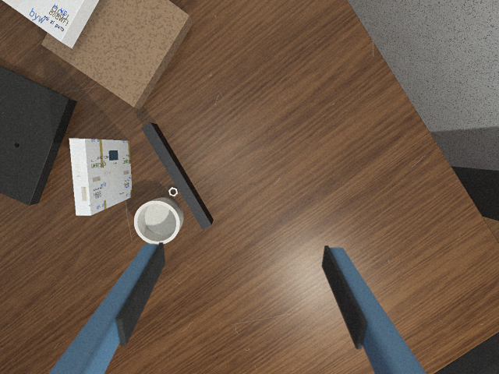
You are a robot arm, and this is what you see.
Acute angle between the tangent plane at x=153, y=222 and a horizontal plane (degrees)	0
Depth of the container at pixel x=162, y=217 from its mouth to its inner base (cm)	2
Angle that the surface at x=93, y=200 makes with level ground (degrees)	89
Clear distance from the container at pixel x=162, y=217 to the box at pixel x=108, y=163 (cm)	2
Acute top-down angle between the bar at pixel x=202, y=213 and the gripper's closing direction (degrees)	60
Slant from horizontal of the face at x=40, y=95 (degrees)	0
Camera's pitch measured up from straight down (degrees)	9
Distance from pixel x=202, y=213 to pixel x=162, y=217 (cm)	5
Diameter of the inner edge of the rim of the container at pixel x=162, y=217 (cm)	4
